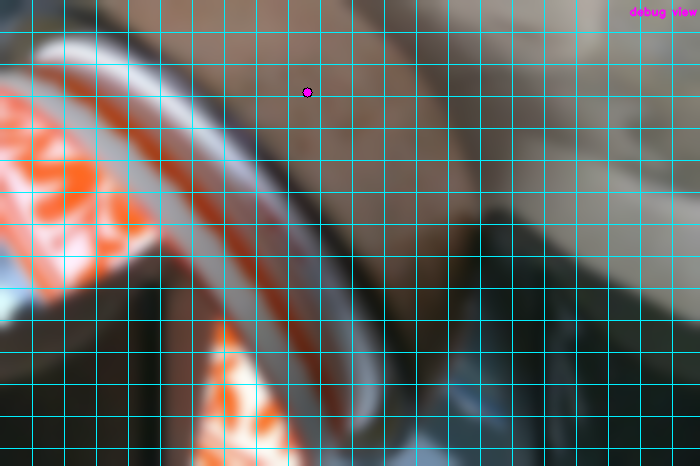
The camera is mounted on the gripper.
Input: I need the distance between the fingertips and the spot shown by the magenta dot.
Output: Roughly 0.035 metres.
